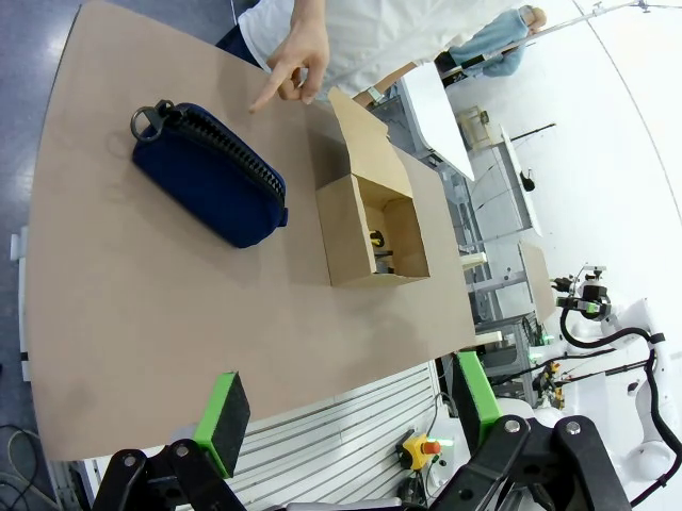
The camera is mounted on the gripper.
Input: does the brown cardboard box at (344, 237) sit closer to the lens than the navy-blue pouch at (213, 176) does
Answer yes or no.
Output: no
